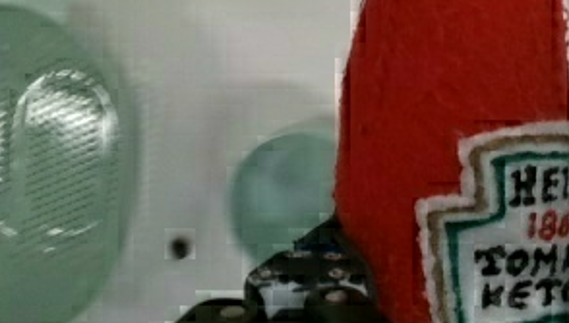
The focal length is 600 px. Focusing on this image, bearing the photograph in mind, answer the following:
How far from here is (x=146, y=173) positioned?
0.50m

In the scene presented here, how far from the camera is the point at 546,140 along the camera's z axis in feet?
0.45

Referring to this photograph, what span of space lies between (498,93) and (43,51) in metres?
0.46

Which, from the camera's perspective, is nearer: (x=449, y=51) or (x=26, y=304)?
(x=449, y=51)

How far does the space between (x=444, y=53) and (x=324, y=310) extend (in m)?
0.07

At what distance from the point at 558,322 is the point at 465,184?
0.04m

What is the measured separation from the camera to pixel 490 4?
13.7 cm

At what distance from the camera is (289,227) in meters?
0.49

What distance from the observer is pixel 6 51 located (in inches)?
20.07

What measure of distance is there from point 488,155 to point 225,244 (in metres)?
0.37

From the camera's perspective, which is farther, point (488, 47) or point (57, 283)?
point (57, 283)

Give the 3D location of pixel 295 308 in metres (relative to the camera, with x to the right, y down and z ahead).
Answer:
(0.002, 0.028, 0.115)

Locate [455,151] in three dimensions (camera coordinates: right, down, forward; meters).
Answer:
(0.041, -0.002, 0.139)

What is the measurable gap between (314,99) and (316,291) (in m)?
0.39

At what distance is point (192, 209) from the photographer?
492mm

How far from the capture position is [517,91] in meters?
0.14

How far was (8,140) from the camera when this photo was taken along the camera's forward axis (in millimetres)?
507

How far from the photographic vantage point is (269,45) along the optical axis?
497mm

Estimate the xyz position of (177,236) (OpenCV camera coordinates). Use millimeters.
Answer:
(-85, 60, 492)

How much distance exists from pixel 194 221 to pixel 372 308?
0.40 m
